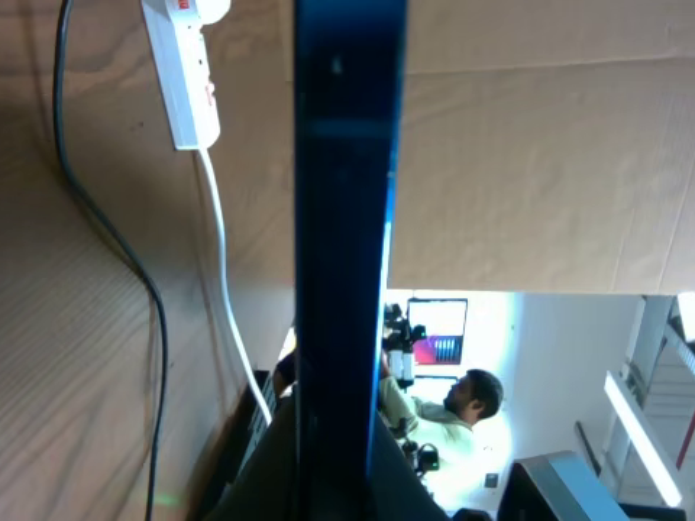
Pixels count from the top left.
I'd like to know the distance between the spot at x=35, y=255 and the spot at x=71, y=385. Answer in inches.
Straight line: 3.3 inches.
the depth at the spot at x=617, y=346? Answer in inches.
Estimated at 149.9 inches.
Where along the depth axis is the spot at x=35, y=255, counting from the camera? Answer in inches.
10.0 inches, roughly.
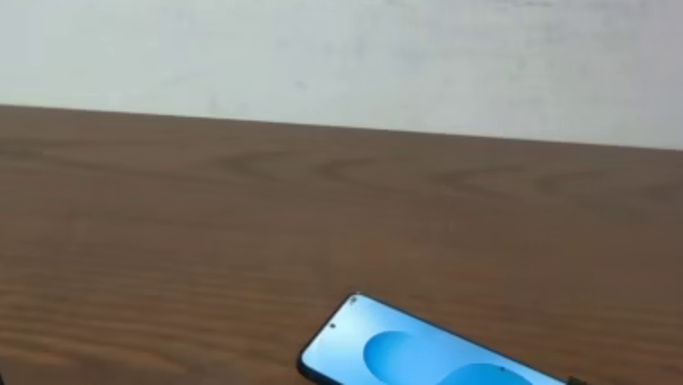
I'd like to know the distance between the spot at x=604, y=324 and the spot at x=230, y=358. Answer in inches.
Straight line: 9.6 inches.
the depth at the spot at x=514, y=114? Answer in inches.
Estimated at 25.1 inches.
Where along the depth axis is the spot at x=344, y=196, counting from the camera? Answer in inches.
19.5 inches, roughly.
